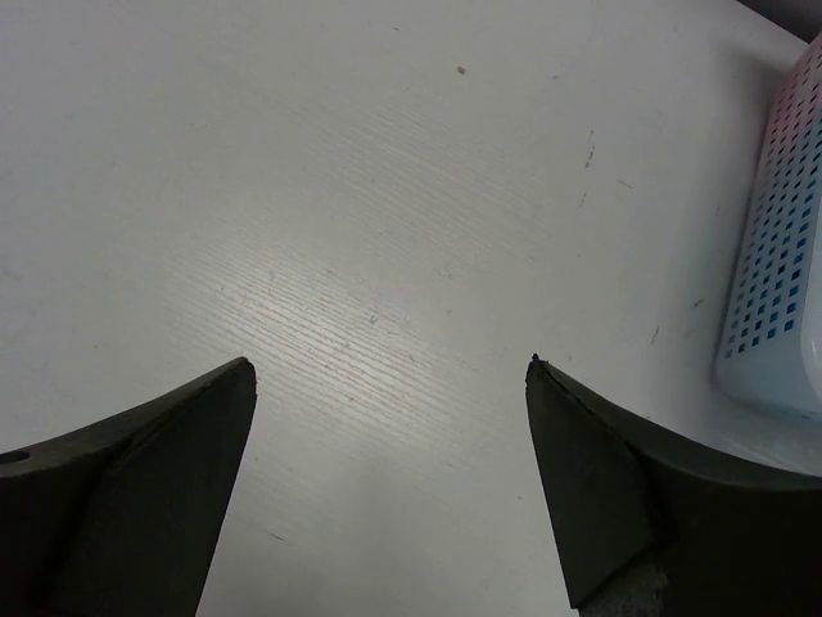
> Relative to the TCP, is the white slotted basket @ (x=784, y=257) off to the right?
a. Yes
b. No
a
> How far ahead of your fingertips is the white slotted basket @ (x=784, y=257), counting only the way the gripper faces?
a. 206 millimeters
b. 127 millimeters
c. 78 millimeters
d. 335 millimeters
b
